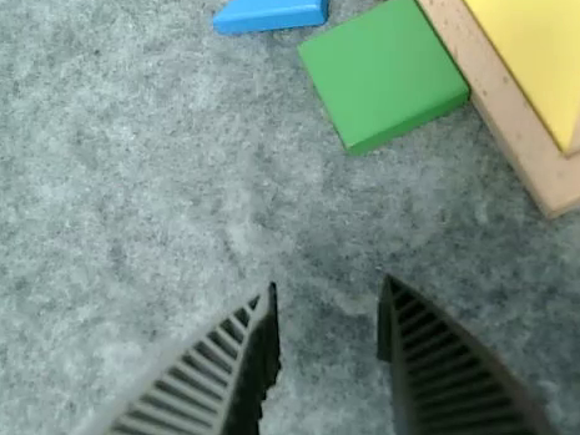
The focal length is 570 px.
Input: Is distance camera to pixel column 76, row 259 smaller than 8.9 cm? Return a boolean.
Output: False
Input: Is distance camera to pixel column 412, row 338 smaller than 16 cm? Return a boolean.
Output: True
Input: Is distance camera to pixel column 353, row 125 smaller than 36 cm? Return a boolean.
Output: True
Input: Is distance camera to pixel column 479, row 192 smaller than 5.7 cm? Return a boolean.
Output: False
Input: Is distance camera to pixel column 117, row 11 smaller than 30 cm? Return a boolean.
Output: True
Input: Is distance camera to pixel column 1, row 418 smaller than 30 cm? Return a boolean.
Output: True
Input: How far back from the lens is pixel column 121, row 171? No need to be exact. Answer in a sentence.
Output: From the viewpoint of this photo, pixel column 121, row 171 is 17 cm away.
